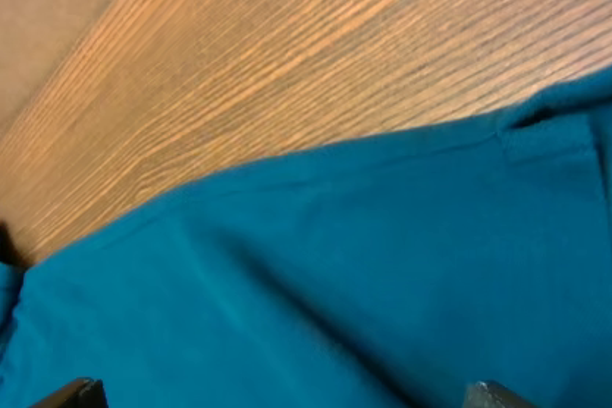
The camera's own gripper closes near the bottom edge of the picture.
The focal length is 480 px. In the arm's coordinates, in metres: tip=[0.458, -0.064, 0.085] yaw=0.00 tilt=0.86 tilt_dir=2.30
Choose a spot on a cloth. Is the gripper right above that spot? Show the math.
Cloth: pixel (380, 269)
Going straight down, the gripper lands at: (445, 367)
Offset right in the picture ≈ -0.024 m
Offset up in the picture ≈ 0.035 m
Picture right, in the arm's axes = (cos(yaw), sin(yaw)) = (cos(0.00), sin(0.00)) = (1.000, 0.000)
Picture up, in the arm's axes = (-sin(yaw), cos(yaw)) = (0.000, 1.000)
Move = offset right * picture right + offset up * picture up = -0.024 * (1.000, 0.000) + 0.035 * (0.000, 1.000) = (-0.024, 0.035) m
New position = tip + move = (0.458, -0.064) + (-0.024, 0.035) = (0.434, -0.029) m
Length of the move = sqrt((-0.024)^2 + 0.035^2) = 0.042 m
Lined up (within 0.02 m)? 0.042 >= 0.02, so no
